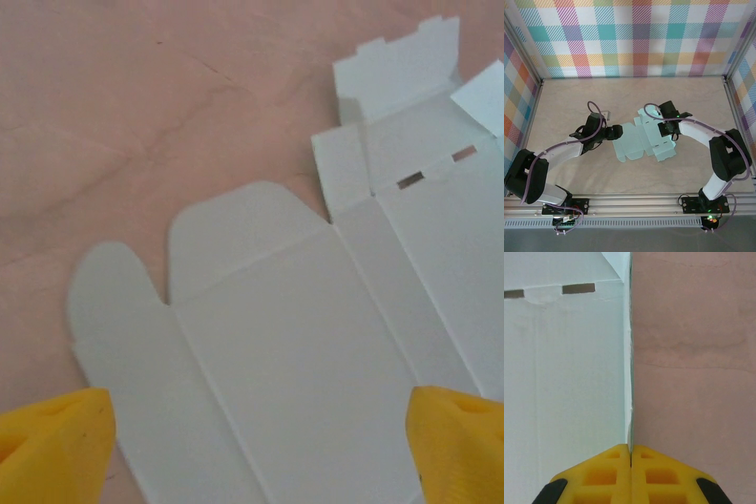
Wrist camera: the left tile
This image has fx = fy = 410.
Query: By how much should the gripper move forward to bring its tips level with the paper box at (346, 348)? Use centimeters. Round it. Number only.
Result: 10
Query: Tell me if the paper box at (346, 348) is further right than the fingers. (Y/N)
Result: Y
